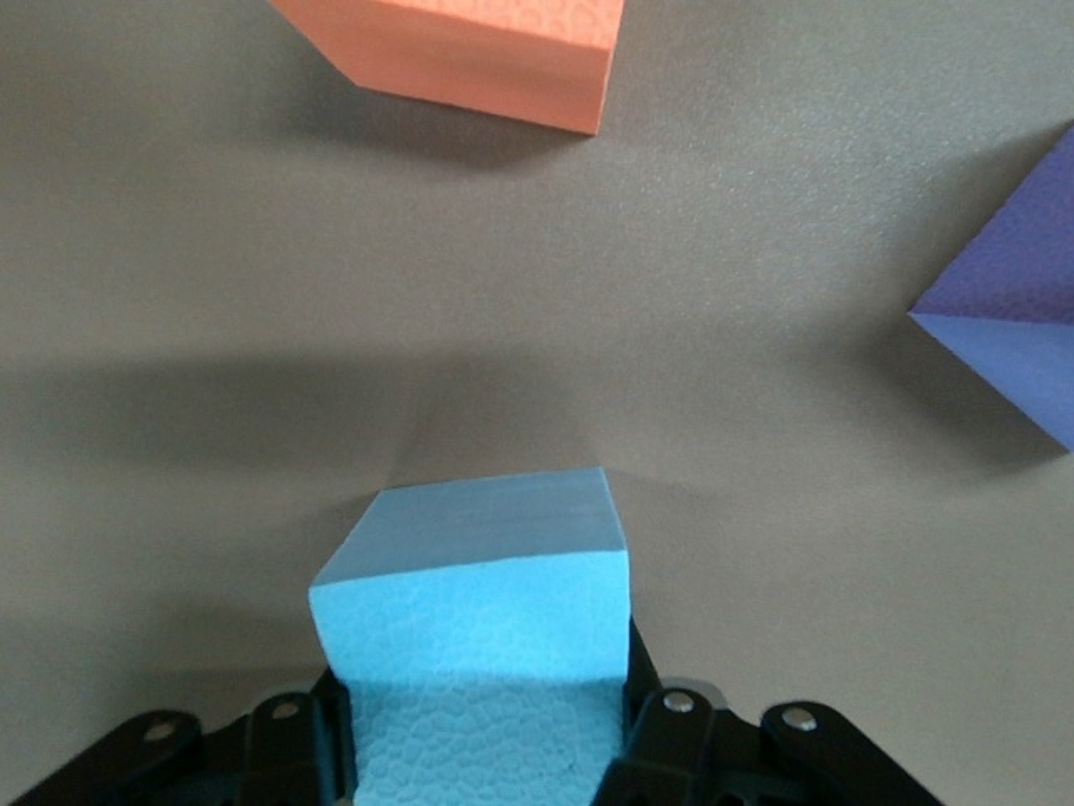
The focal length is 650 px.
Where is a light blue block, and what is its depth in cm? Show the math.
Position in the image: (472, 603)
Edges: (321, 637), (628, 637)
Size in pixels = 628 - 321 = 307 px
True size ~ 5.6 cm
Depth = focal length * true size / size in pixels = 650 * 5.6 / 307 = 11.9 cm
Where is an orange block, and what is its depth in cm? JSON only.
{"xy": [527, 59], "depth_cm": 11.2}
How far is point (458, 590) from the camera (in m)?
0.117
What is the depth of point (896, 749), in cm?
18.6
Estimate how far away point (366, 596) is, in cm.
11.7
